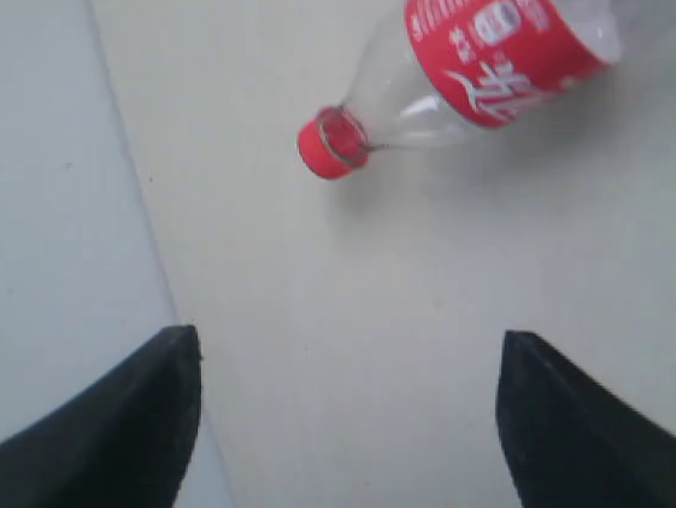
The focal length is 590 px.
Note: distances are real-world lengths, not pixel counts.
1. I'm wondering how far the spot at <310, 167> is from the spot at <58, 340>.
They're about 22 cm apart.
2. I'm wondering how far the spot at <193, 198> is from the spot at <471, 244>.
They're about 19 cm apart.
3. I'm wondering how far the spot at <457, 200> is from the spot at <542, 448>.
They're about 20 cm apart.
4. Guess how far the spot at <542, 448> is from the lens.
It's about 10 cm away.
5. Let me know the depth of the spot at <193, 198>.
Close to 39 cm.
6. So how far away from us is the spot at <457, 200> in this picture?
It's roughly 29 cm from the lens.
